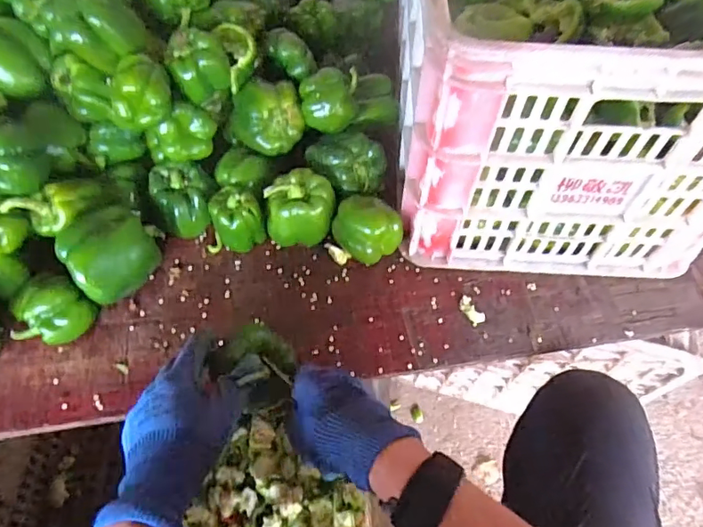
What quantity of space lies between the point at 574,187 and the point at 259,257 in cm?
34.8

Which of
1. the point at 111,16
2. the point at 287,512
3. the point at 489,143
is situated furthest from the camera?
the point at 287,512

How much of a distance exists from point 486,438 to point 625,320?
0.369 metres

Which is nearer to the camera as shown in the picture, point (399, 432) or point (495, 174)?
point (399, 432)

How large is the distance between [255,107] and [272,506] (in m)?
0.526

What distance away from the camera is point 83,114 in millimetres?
565

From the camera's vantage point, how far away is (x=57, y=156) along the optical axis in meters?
0.554

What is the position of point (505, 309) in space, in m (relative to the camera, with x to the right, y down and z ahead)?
(0.174, 0.052, 0.571)

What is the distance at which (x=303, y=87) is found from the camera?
1.940 ft

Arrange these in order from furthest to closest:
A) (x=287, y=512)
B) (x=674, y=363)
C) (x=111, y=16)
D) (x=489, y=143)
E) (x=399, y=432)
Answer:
(x=287, y=512) > (x=674, y=363) > (x=111, y=16) > (x=489, y=143) > (x=399, y=432)

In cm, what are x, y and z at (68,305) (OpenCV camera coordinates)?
(-28.7, 4.3, 51.3)

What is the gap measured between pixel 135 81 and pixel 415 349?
0.398 metres

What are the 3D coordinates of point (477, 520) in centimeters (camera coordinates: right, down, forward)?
(7.9, 16.1, 31.8)

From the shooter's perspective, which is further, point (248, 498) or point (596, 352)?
point (248, 498)

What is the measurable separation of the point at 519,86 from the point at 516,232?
189 millimetres

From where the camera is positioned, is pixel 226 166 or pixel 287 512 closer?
pixel 226 166

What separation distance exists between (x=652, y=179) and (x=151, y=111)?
49.5 centimetres

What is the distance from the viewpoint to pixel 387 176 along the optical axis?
2.120 ft

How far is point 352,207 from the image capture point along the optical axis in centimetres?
56.1

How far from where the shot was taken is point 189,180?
1.914 feet

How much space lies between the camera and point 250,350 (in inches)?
18.13

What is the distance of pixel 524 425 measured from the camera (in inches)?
21.03

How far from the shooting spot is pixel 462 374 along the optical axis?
2.585 feet
